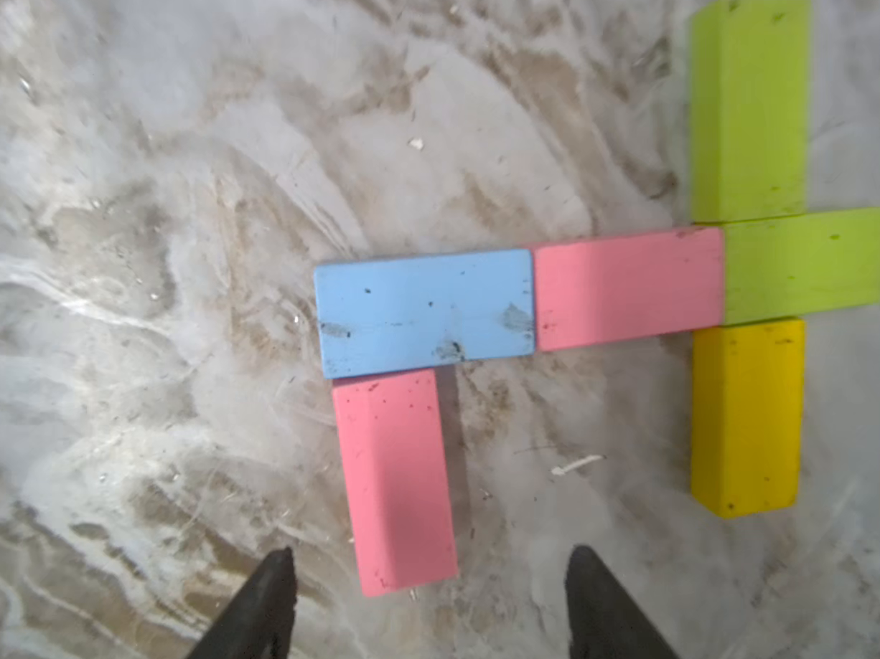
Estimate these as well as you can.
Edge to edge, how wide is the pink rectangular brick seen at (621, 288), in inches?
1.1
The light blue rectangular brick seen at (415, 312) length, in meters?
0.060
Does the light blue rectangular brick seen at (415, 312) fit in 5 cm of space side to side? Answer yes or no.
yes
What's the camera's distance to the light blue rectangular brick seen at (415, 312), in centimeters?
13.3
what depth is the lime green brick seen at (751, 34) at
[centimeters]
13.9
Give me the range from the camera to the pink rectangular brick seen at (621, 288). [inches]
5.6
